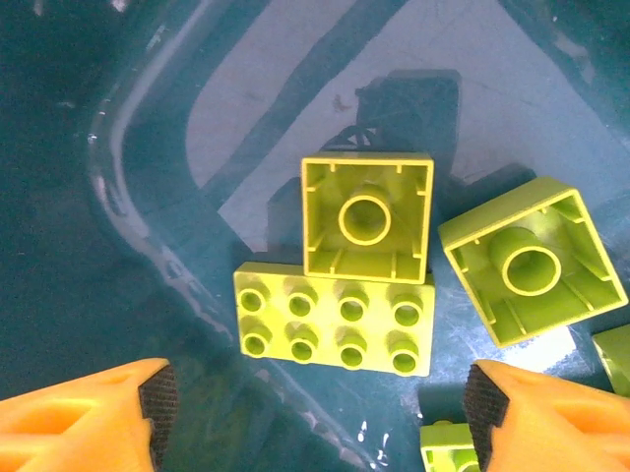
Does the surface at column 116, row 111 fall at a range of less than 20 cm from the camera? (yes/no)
Yes
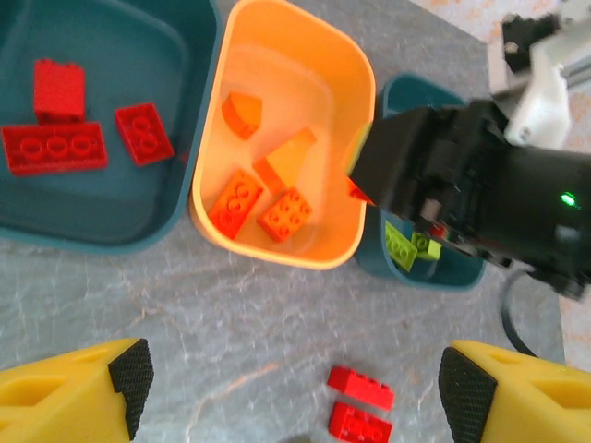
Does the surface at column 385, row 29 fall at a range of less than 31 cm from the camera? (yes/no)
No
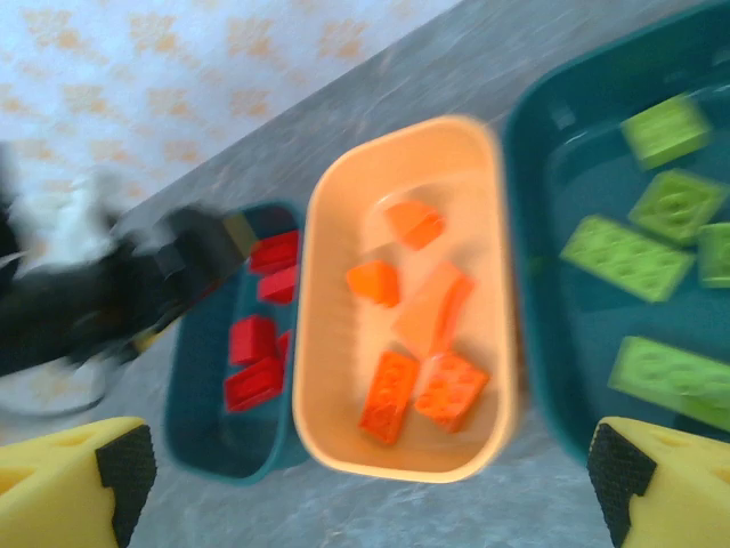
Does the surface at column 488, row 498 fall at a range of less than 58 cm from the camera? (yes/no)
Yes
